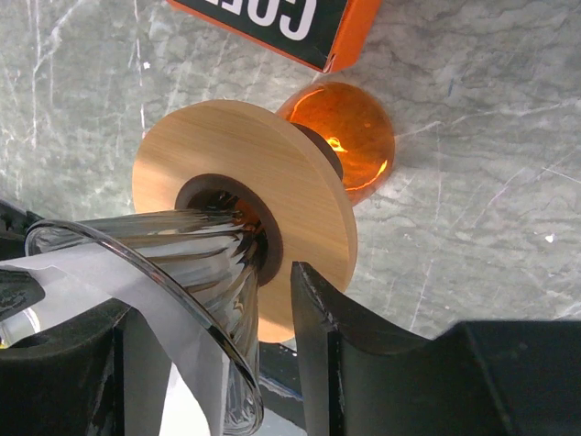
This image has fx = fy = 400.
How far are the fingers' ends from the orange-and-black filter box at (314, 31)? (in mm) -> 140
